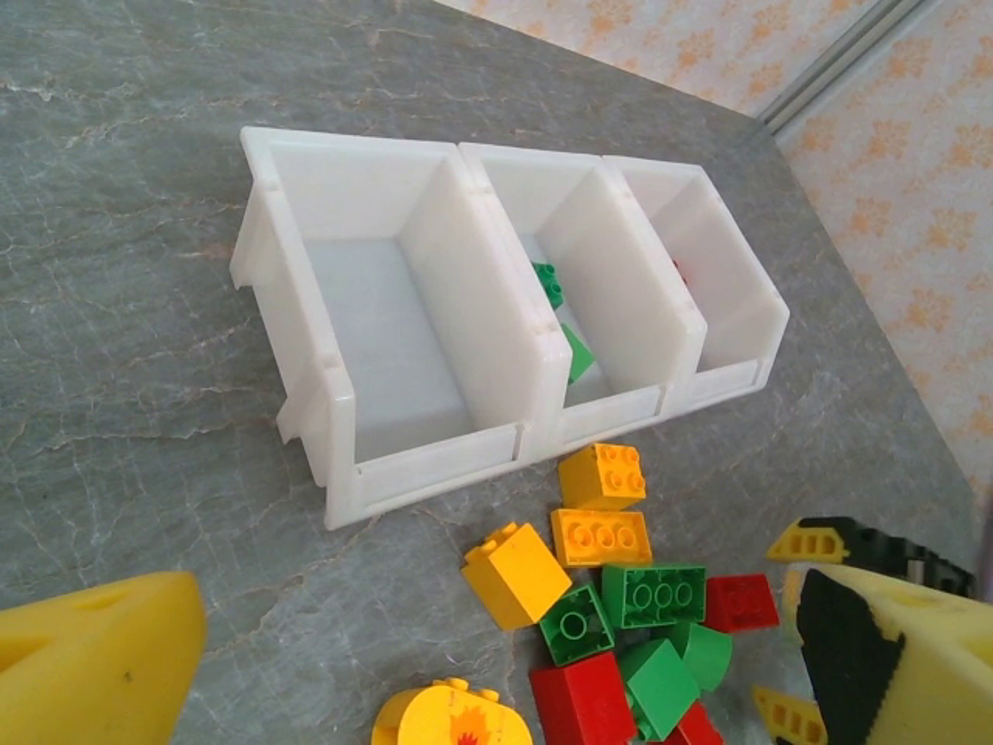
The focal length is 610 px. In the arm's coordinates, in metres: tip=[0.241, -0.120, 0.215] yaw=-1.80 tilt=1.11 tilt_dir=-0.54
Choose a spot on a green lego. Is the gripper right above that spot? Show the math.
Green lego: pixel (660, 683)
Where the gripper would land: (238, 696)
Offset right in the picture: about 0.195 m
Offset up in the picture: about 0.012 m
Picture right, in the arm's axes = (cos(yaw), sin(yaw)) = (cos(-1.80), sin(-1.80)) = (-0.227, -0.974)
Picture up, in the arm's axes = (-sin(yaw), cos(yaw)) = (0.974, -0.227)
Move = offset right * picture right + offset up * picture up = 0.195 * (-0.227, -0.974) + 0.012 * (0.974, -0.227) = (-0.033, -0.193) m
New position = tip + move = (0.241, -0.120) + (-0.033, -0.193) = (0.208, -0.313) m
Distance to move = sqrt((-0.033)^2 + (-0.193)^2) = 0.196 m
Lined up (within 0.02 m)? 0.196 >= 0.02, so no
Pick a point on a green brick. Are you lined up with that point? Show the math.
Green brick: pixel (577, 632)
Where the gripper would land: (238, 696)
Offset right in the picture: about 0.152 m
Offset up in the picture: about 0.033 m
Picture right, in the arm's axes = (cos(yaw), sin(yaw)) = (cos(-1.80), sin(-1.80)) = (-0.227, -0.974)
Picture up, in the arm's axes = (-sin(yaw), cos(yaw)) = (0.974, -0.227)
Move = offset right * picture right + offset up * picture up = 0.152 * (-0.227, -0.974) + 0.033 * (0.974, -0.227) = (-0.002, -0.156) m
New position = tip + move = (0.241, -0.120) + (-0.002, -0.156) = (0.239, -0.276) m
Distance to move = sqrt((-0.002)^2 + (-0.156)^2) = 0.156 m
Lined up (within 0.02 m)? 0.156 >= 0.02, so no
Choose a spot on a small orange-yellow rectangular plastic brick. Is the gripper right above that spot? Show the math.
Small orange-yellow rectangular plastic brick: pixel (515, 575)
Where the gripper would land: (238, 696)
Offset right in the picture: about 0.111 m
Offset up in the picture: about 0.056 m
Picture right, in the arm's axes = (cos(yaw), sin(yaw)) = (cos(-1.80), sin(-1.80)) = (-0.227, -0.974)
Picture up, in the arm's axes = (-sin(yaw), cos(yaw)) = (0.974, -0.227)
Move = offset right * picture right + offset up * picture up = 0.111 * (-0.227, -0.974) + 0.056 * (0.974, -0.227) = (0.029, -0.121) m
New position = tip + move = (0.241, -0.120) + (0.029, -0.121) = (0.270, -0.241) m
Distance to move = sqrt(0.029^2 + (-0.121)^2) = 0.124 m
Lined up (within 0.02 m)? 0.124 >= 0.02, so no
